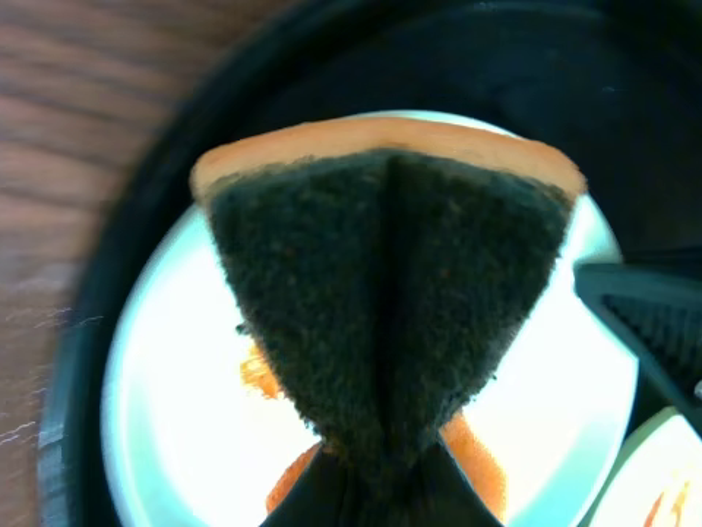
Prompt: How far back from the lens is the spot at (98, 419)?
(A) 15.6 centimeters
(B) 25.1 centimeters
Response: A

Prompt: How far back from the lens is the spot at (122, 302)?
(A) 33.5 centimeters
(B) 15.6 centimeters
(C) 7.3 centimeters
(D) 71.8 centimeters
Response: B

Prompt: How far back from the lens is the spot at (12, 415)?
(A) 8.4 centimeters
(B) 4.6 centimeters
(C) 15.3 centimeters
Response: C

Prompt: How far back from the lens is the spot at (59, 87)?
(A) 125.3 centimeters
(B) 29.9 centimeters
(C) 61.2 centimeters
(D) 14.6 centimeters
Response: D

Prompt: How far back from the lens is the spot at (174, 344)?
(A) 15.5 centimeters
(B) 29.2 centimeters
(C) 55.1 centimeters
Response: A

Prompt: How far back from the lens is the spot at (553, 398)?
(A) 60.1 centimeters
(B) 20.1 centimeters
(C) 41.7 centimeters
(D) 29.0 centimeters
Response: B

